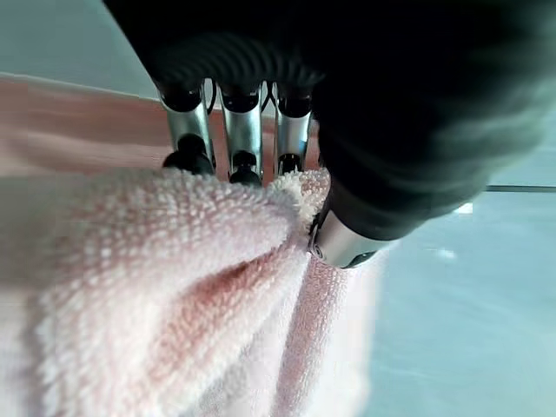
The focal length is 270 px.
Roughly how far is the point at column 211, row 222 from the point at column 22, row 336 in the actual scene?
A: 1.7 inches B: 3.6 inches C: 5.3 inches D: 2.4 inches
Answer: D: 2.4 inches
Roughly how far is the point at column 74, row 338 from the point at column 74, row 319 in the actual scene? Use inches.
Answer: 0.2 inches
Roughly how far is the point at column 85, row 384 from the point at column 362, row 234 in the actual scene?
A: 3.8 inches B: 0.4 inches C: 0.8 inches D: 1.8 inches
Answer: A: 3.8 inches
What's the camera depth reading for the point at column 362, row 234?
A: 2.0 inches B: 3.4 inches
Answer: B: 3.4 inches
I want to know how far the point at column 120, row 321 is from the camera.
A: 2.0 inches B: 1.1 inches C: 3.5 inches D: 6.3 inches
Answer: C: 3.5 inches
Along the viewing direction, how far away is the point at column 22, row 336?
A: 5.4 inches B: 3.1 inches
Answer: B: 3.1 inches
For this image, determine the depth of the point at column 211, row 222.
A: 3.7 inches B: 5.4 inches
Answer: A: 3.7 inches
